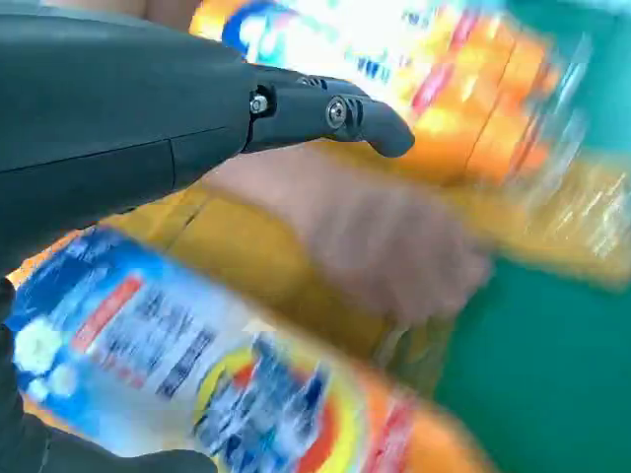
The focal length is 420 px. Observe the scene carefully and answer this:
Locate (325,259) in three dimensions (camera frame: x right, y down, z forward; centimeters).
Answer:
(0.7, 1.5, 28.2)

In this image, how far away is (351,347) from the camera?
248 millimetres

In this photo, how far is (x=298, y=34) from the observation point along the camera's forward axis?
0.315m

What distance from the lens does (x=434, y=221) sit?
29.4 centimetres

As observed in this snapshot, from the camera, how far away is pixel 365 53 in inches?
12.29

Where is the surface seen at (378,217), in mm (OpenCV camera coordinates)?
(43, -13, 294)

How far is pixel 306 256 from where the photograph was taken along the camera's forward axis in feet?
0.946

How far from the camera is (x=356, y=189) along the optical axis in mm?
305

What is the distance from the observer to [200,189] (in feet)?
1.040

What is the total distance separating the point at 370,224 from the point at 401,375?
10.2cm

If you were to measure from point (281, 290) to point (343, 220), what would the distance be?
6.6cm

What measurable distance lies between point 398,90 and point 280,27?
10.2cm

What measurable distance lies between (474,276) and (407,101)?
0.128 metres

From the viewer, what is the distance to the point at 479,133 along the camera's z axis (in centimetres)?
29.6

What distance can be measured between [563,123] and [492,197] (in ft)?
0.451

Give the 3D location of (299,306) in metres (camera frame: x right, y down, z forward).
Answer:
(-0.010, 0.044, 0.263)

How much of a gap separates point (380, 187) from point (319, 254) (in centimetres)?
6.8

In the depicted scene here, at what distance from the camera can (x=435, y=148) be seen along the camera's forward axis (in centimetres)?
29.7
